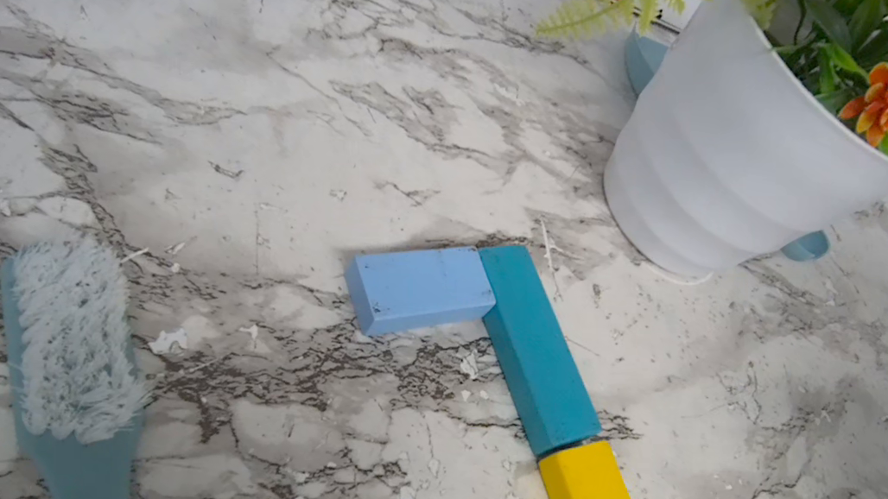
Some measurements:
Tell me how wide the light-blue block located at (413, 289) is.
=> About 31 mm
How much distance separates the camera from the light-blue block located at (413, 289)?
=> About 243 mm
Can u tell how long the light-blue block located at (413, 289) is
=> About 61 mm
